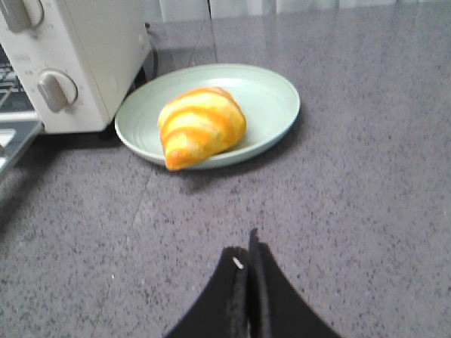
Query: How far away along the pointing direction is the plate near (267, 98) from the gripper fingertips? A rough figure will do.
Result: ~33cm
